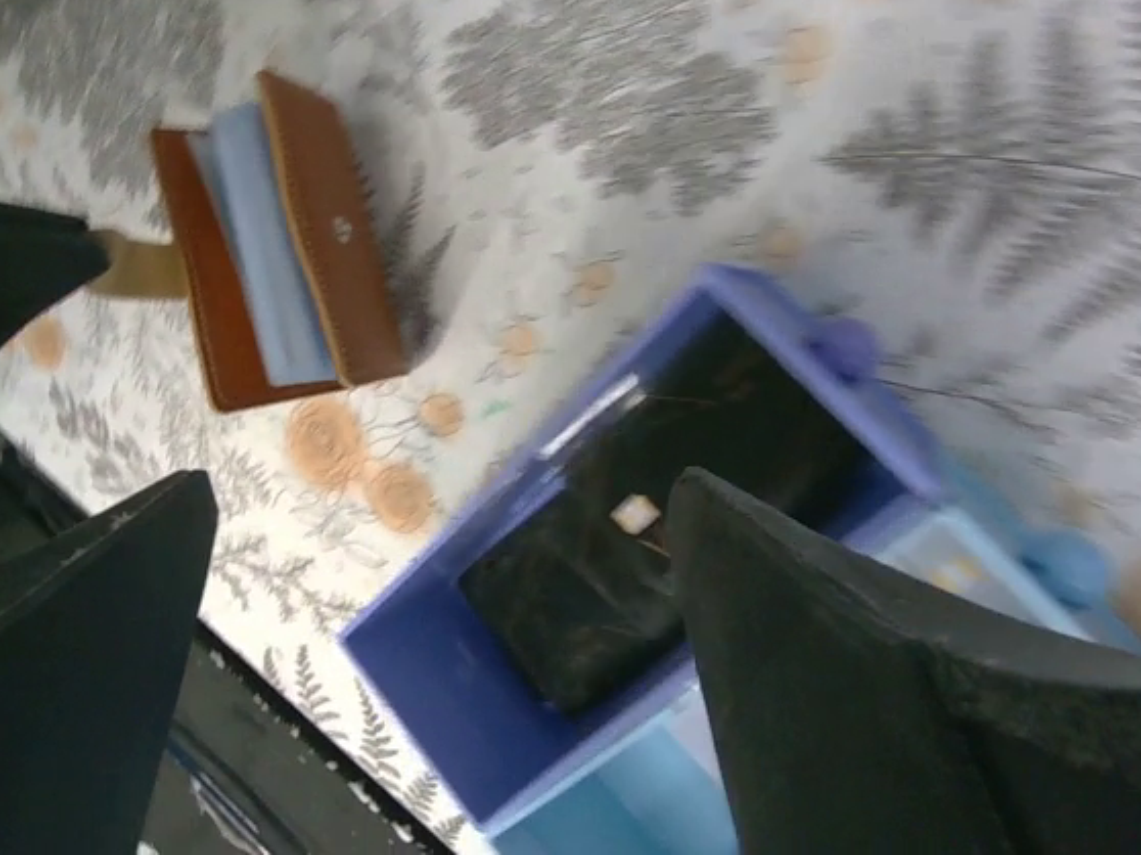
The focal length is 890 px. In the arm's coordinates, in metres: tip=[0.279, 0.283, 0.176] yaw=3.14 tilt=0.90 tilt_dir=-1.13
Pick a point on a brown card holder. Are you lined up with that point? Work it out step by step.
Brown card holder: pixel (322, 195)
Spot straight below the gripper: (668, 394)
Gap right in the image ~ -0.113 m
Gap up in the image ~ 0.067 m
Image right, in the arm's axes = (cos(yaw), sin(yaw)) = (cos(3.14), sin(3.14)) = (-1.000, 0.002)
Image up, in the arm's axes = (-sin(yaw), cos(yaw)) = (-0.002, -1.000)
Move = gap right * image right + gap up * image up = -0.113 * (-1.000, 0.002) + 0.067 * (-0.002, -1.000) = (0.113, -0.067) m
Target = tip + move = (0.279, 0.283) + (0.113, -0.067) = (0.392, 0.216) m
Distance to move = sqrt(0.113**2 + (-0.067)**2) = 0.131 m
Lined up (within 0.02 m)? 0.131 >= 0.02, so no
